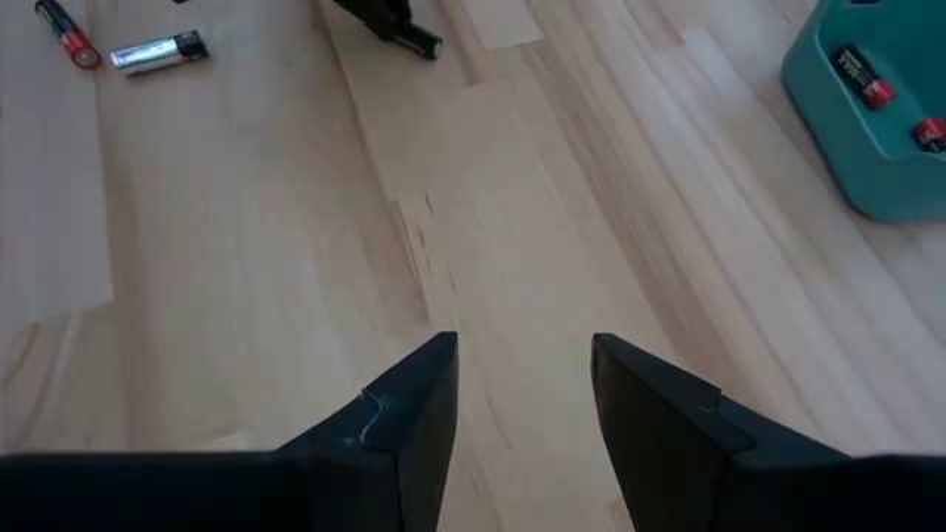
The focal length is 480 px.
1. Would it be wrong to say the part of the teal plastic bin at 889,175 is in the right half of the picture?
No
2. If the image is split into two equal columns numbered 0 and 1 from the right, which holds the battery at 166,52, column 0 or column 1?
Column 1
